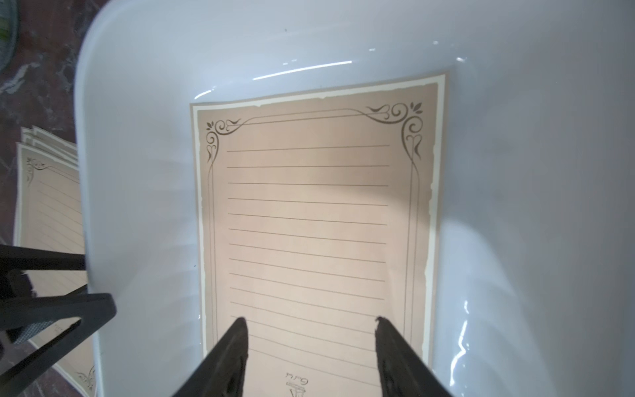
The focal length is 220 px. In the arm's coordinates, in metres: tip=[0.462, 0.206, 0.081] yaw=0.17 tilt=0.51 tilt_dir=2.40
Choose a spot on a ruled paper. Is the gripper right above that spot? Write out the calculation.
Ruled paper: at (318, 170)
Spot straight below the gripper: (341, 271)
Error right in the picture ≈ -0.016 m
Error up in the picture ≈ 0.066 m
Picture right, in the arm's axes = (cos(yaw), sin(yaw)) = (cos(0.17), sin(0.17)) = (0.986, 0.169)
Picture up, in the arm's axes = (-sin(yaw), cos(yaw)) = (-0.169, 0.986)
Move = error right × picture right + error up × picture up = -0.016 × (0.986, 0.169) + 0.066 × (-0.169, 0.986) = (-0.027, 0.062) m
New position = tip + move = (0.462, 0.206) + (-0.027, 0.062) = (0.435, 0.268) m
Length of the move = √((-0.027)² + 0.062²) = 0.068 m
Lined up (within 0.02 m)? 0.068 ≥ 0.02, so no
